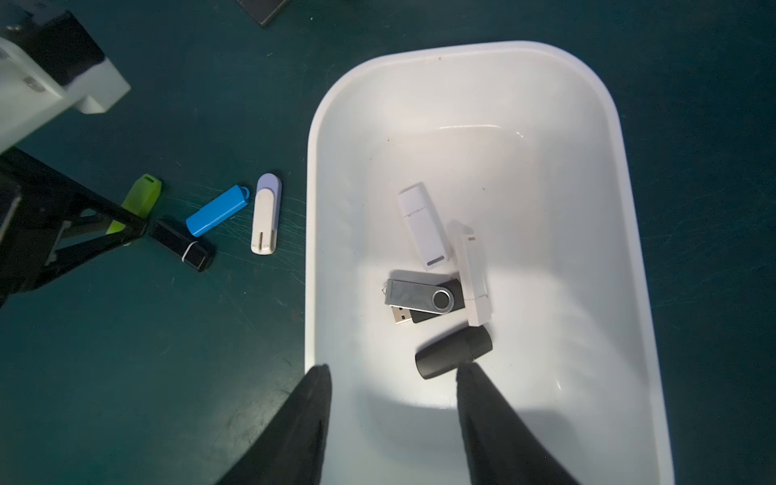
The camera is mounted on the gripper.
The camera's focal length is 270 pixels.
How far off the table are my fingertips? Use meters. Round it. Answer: 0.11 m.
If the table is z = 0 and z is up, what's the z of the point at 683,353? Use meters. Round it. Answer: 0.00 m.
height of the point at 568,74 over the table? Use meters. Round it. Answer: 0.06 m.
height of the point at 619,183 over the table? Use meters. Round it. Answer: 0.06 m.
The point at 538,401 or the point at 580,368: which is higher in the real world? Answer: The point at 580,368.
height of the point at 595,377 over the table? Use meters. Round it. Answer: 0.03 m.
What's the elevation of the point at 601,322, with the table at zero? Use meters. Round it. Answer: 0.04 m.
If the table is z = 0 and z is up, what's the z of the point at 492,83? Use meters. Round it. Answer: 0.05 m.
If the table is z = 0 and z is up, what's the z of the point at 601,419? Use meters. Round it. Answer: 0.03 m.
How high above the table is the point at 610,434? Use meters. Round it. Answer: 0.04 m.
